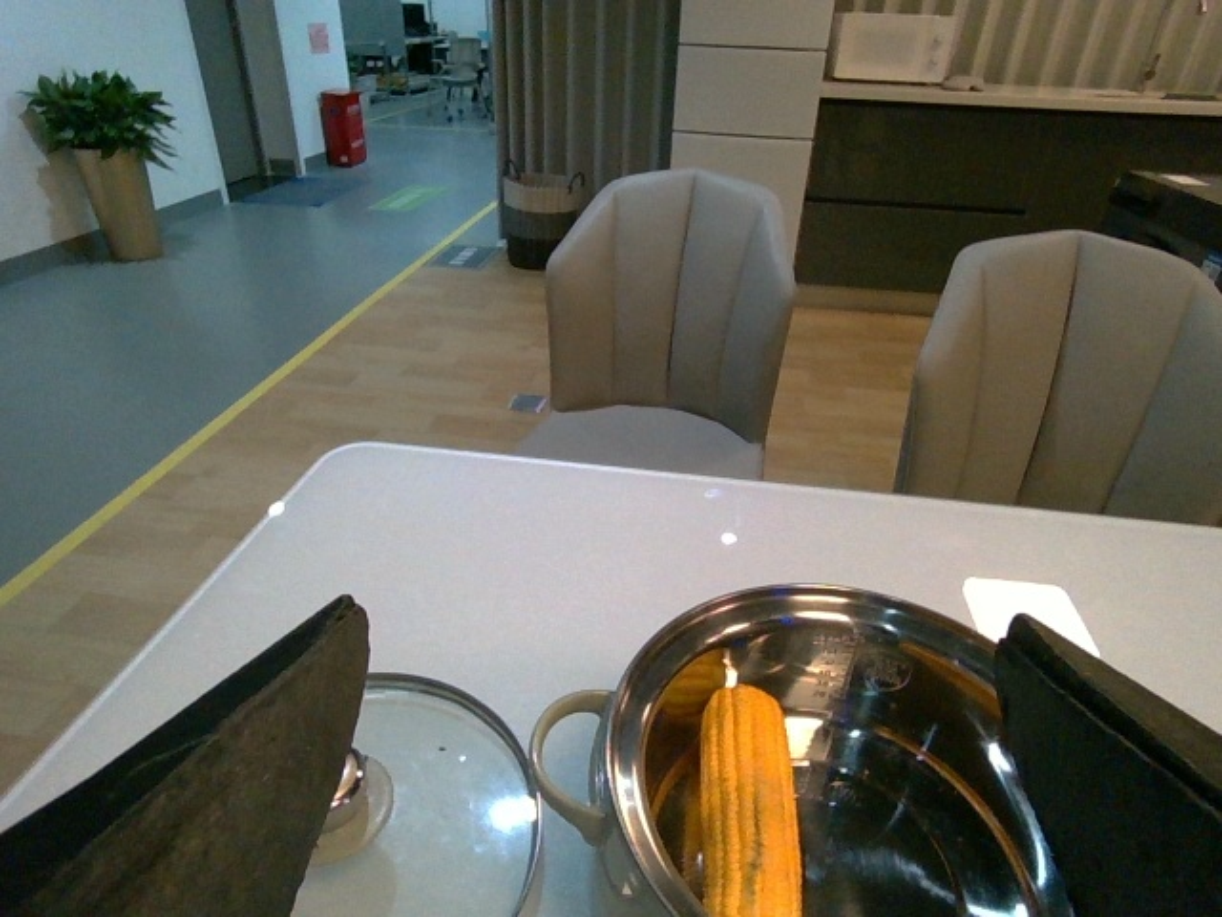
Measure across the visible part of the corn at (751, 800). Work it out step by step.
Physical size: about 4.4 cm
Opposite edges: (701, 802), (794, 800)
Size in the image = sqrt((794 - 701)^2 + (802 - 800)^2) = 93 px
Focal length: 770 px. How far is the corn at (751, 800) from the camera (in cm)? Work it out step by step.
Distance = focal length * physical size / size in the image = 770 * 4.4 / 93 = 36.4 cm
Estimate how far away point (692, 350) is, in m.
1.540
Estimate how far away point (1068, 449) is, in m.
1.167
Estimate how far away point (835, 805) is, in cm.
43.0
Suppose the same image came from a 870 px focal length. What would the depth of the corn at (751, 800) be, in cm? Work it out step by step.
Distance = focal length * physical size / size in the image = 870 * 4.4 / 93 = 41.2 cm
